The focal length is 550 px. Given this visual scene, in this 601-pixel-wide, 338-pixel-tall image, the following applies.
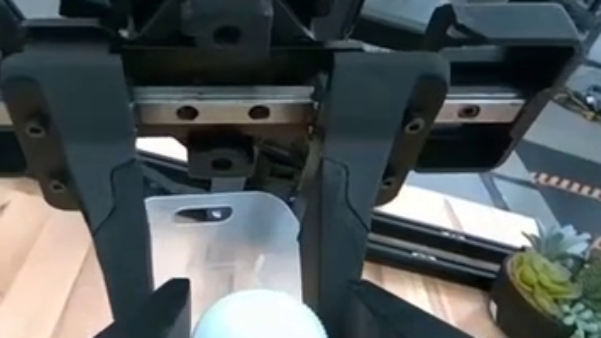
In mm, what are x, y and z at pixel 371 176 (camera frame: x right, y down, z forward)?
(16, 2, 131)

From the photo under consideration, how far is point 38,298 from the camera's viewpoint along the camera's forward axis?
41.2 centimetres

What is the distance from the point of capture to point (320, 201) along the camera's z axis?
0.127 meters

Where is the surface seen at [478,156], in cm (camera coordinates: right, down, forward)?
(5.5, -0.4, 18.3)

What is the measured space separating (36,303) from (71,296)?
0.029m

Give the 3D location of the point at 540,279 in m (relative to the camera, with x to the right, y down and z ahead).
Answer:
(0.227, 0.107, 0.551)

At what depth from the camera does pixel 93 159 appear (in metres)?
0.122

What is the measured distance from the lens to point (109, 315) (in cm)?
42.3

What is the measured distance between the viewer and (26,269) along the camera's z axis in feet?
1.415

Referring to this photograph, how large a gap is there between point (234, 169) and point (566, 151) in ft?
12.176

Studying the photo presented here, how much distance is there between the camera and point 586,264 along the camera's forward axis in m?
0.554

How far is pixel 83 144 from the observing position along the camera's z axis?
12.3 centimetres

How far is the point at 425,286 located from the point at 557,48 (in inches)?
19.04

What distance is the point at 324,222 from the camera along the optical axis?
12.5 centimetres

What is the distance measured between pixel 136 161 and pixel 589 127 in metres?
4.382

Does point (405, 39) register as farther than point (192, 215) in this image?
Yes

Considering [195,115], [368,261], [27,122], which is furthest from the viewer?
[368,261]

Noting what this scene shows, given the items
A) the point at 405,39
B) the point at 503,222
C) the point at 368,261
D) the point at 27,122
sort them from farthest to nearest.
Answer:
the point at 405,39 > the point at 503,222 > the point at 368,261 > the point at 27,122

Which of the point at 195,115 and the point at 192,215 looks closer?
the point at 195,115

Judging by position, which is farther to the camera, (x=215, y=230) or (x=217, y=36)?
(x=215, y=230)

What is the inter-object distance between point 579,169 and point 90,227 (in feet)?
11.808

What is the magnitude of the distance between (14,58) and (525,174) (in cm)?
318.7

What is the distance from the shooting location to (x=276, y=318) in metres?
0.107
